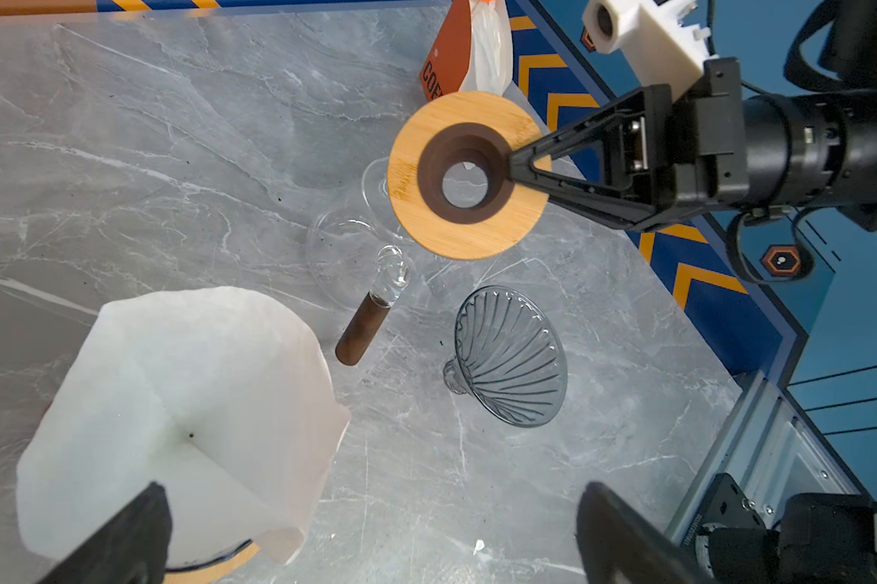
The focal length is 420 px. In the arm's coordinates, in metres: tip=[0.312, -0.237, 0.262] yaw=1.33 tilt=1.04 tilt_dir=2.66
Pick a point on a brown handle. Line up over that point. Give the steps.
Brown handle: at (361, 331)
Where the gripper would land: (295, 519)
Error right in the picture ≈ 0.065 m
Error up in the picture ≈ 0.119 m
Picture right, in the arm's axes = (cos(yaw), sin(yaw)) = (cos(1.33), sin(1.33)) = (0.238, 0.971)
Picture up, in the arm's axes = (-sin(yaw), cos(yaw)) = (-0.971, 0.238)
Move = error right × picture right + error up × picture up = 0.065 × (0.238, 0.971) + 0.119 × (-0.971, 0.238) = (-0.100, 0.091) m
Target = tip + move = (0.312, -0.237) + (-0.100, 0.091) = (0.212, -0.146) m
Length of the move = √((-0.100)² + 0.091²) = 0.135 m
Lined up before the move (within 0.02 m)? 0.135 ≥ 0.02, so no
